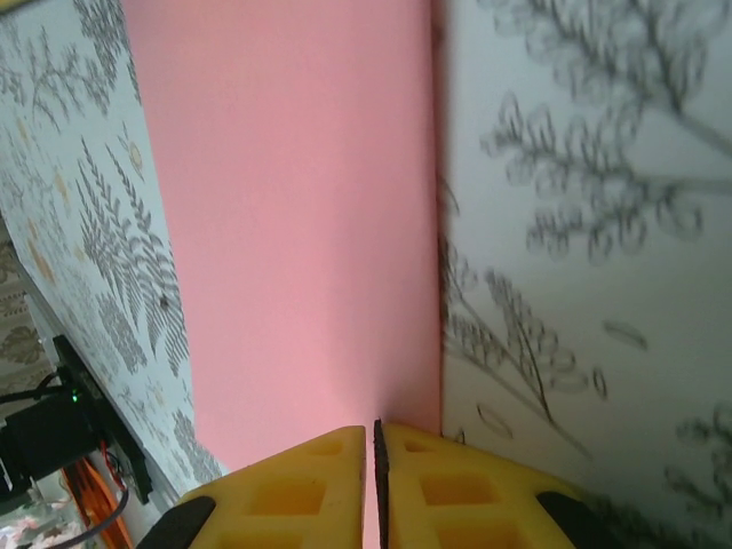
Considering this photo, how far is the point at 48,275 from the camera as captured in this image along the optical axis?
385 millimetres

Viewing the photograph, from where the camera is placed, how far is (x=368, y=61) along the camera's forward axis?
0.065m

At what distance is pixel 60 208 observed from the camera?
25.6 centimetres

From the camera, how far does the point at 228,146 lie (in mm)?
100

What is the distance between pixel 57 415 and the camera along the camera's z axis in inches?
15.03

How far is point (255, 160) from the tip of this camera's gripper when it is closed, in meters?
0.065

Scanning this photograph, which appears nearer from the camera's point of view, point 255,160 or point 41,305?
point 255,160

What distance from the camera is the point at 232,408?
0.152m

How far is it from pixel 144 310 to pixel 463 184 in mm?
180

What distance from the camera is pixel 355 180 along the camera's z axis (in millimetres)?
75

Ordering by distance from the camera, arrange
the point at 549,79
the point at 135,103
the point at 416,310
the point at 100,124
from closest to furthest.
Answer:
1. the point at 549,79
2. the point at 416,310
3. the point at 135,103
4. the point at 100,124

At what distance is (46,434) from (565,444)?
447mm

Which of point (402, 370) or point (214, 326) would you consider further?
point (214, 326)

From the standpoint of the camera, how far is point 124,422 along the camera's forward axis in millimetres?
359

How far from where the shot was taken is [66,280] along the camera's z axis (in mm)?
327

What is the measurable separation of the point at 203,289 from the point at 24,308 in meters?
0.662

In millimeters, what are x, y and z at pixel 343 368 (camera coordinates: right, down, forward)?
(-5, 20, 95)

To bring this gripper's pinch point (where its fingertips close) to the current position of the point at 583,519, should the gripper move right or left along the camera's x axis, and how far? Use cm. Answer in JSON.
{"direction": "right", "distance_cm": 2.6}

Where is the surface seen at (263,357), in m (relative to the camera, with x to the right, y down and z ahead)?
(-0.029, 0.023, 0.121)

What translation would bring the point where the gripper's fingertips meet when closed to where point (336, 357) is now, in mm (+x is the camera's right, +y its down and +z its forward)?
(-8, -18, 2)

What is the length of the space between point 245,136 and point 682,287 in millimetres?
82

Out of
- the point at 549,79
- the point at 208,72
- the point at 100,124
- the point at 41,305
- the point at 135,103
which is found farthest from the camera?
the point at 41,305

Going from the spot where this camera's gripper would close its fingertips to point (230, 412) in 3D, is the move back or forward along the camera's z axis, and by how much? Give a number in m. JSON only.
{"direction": "forward", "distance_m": 0.061}

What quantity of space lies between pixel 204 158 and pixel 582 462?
101 millimetres

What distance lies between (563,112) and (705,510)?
0.049 m

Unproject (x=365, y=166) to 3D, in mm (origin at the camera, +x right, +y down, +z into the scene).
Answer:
(-1, -17, 72)

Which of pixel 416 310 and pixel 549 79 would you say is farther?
pixel 416 310
